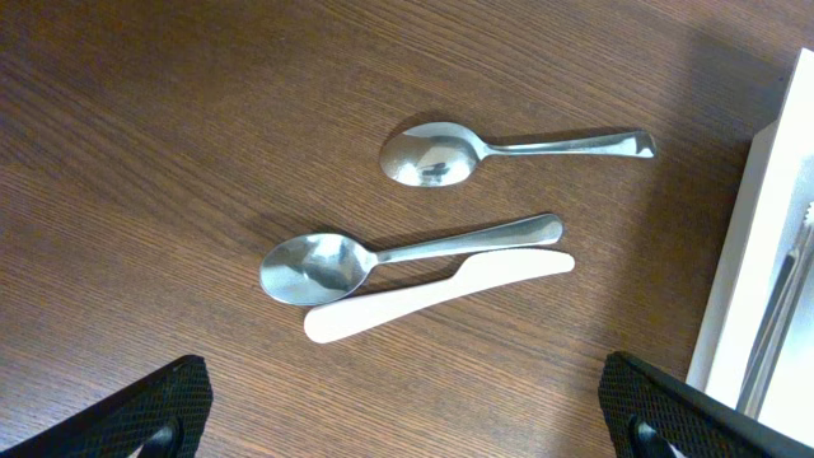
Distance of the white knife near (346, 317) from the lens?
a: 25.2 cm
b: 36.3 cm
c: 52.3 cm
a
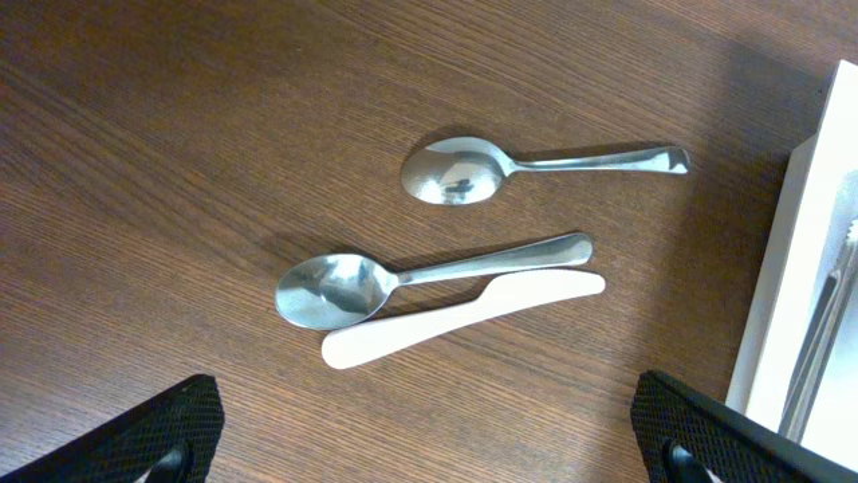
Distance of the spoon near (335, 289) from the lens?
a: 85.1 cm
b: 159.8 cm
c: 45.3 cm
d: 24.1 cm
d
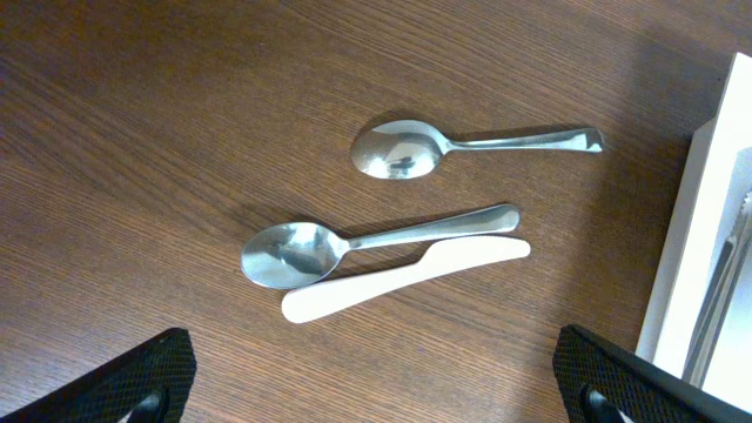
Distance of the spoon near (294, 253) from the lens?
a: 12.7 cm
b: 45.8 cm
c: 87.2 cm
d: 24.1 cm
d
